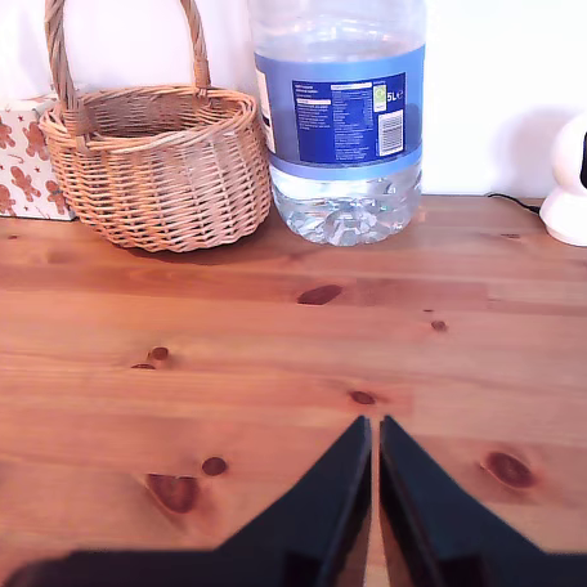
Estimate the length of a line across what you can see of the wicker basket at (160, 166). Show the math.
Real size: about 19.5 cm
Edge pixels: (40, 125), (258, 125)
Apparent size = 258 - 40 = 218 px
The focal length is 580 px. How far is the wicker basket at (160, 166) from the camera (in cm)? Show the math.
Depth = focal length * real size / apparent size = 580 * 19.5 / 218 = 51.9 cm
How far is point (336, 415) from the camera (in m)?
0.390
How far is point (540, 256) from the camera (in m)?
0.555
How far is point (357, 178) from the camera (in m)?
0.530
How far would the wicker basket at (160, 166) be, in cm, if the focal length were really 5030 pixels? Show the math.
Depth = focal length * real size / apparent size = 5030 * 19.5 / 218 = 449.9 cm
